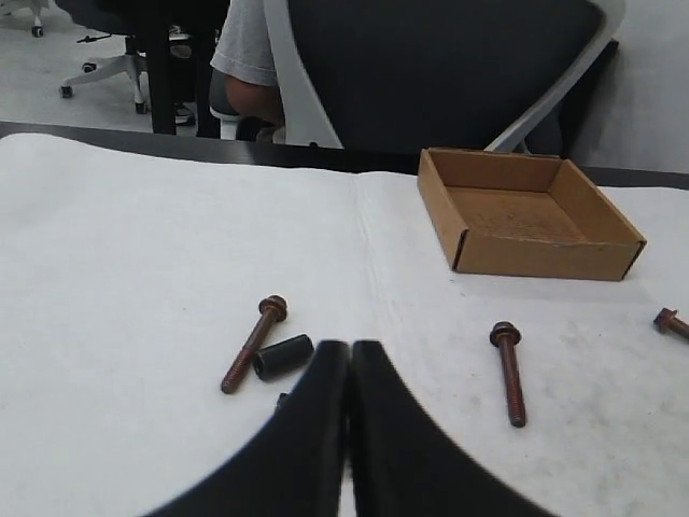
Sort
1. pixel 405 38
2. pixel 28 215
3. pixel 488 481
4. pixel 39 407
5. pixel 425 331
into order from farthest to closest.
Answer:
pixel 405 38, pixel 28 215, pixel 425 331, pixel 39 407, pixel 488 481

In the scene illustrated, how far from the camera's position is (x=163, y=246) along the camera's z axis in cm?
41.9

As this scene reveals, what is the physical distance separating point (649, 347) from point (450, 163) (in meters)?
0.25

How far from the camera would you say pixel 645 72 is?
1.26 m

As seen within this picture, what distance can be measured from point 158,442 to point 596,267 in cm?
34.8

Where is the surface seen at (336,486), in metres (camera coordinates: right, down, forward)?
(-0.001, 0.031, 0.067)

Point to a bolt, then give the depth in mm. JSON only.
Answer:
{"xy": [250, 345], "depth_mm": 323}

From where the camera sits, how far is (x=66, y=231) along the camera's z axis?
421 millimetres

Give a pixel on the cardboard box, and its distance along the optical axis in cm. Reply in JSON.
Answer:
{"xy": [537, 256], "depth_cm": 42.2}

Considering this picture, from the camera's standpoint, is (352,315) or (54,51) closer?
(352,315)

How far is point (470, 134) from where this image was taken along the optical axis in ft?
2.50

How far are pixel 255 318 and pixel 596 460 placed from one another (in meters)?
0.22

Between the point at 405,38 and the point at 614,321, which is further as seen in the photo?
the point at 405,38

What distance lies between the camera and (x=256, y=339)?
328mm

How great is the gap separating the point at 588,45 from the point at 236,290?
577 mm

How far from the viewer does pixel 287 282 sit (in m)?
0.40

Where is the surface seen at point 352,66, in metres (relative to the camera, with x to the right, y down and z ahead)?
(0.009, -0.221, 0.695)

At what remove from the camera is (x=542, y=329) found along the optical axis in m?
0.38

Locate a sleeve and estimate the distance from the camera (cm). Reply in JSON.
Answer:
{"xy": [284, 357], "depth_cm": 31.6}

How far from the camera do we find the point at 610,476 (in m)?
0.29
